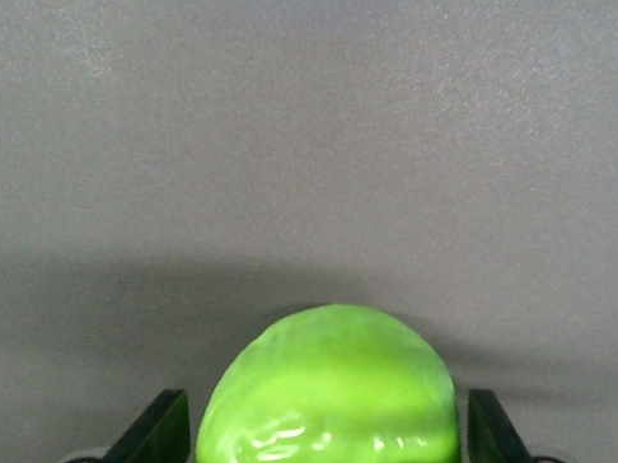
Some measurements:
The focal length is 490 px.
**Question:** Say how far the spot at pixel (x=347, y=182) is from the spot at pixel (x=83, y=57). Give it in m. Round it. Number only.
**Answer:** 0.10

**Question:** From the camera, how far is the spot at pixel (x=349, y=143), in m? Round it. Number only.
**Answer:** 0.17

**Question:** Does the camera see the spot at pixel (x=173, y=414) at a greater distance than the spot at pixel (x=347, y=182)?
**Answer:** no

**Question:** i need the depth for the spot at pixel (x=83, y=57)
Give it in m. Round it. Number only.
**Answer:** 0.18

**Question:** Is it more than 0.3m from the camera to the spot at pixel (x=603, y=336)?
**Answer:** no

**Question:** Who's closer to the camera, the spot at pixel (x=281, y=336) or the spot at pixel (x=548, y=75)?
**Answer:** spot at pixel (x=281, y=336)

